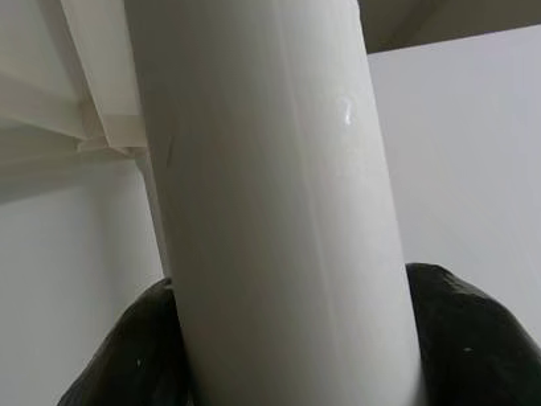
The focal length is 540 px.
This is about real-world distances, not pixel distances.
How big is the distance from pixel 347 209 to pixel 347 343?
0.02 meters

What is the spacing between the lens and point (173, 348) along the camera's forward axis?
0.07 meters

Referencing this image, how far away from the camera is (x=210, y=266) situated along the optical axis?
0.212 ft

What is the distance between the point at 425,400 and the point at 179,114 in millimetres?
47

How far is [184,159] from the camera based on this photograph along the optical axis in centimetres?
6.5

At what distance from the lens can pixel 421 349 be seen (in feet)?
0.23

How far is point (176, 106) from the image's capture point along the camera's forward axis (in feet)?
0.21

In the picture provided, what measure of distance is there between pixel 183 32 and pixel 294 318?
3.6 centimetres

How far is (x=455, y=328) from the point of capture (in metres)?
0.07

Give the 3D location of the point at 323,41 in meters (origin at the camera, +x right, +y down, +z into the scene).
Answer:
(0.006, -0.019, 0.066)

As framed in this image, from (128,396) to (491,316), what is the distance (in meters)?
0.04

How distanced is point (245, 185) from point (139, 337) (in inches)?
0.97

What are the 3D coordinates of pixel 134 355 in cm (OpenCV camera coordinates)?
(-1.7, 1.9, 6.5)

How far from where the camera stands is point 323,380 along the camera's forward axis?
61mm

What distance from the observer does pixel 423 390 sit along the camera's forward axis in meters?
0.07

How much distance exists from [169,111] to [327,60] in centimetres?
2.0

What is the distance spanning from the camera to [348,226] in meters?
0.07

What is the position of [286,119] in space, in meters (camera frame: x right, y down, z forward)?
(0.002, -0.010, 0.064)
